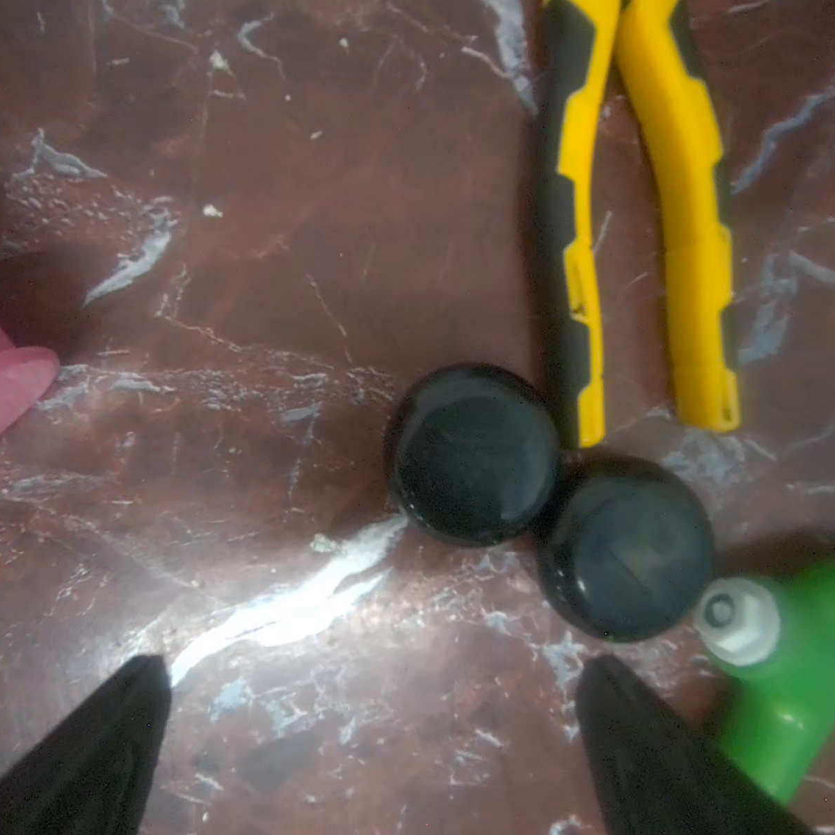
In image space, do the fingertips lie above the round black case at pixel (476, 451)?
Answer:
No.
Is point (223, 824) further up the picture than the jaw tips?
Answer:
No.
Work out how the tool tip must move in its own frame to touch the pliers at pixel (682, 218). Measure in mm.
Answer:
The gripper should go 84 mm right, 75 mm up and 75 mm forward.
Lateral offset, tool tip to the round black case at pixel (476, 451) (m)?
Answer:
Should be 0.028 m right.
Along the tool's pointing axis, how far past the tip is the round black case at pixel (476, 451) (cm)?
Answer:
It's 4.5 cm.
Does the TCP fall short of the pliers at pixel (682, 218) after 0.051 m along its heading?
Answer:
Yes.
